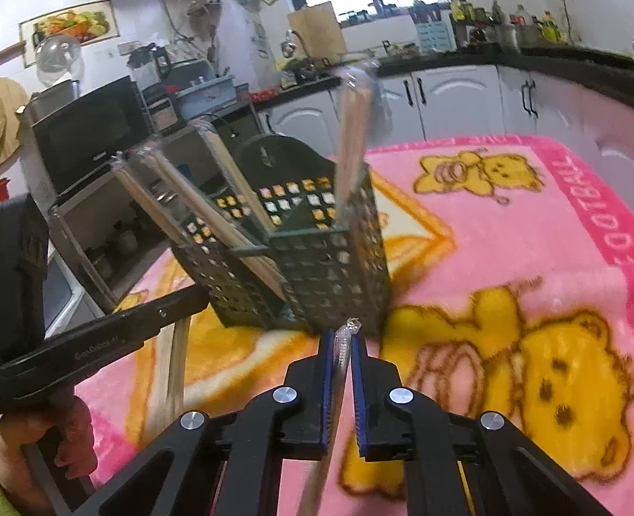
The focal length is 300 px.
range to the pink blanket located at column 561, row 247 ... 227 millimetres
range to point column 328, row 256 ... 194 millimetres
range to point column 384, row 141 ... 1372 millimetres
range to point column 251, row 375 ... 242 millimetres
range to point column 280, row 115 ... 1451 millimetres
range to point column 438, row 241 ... 303 millimetres
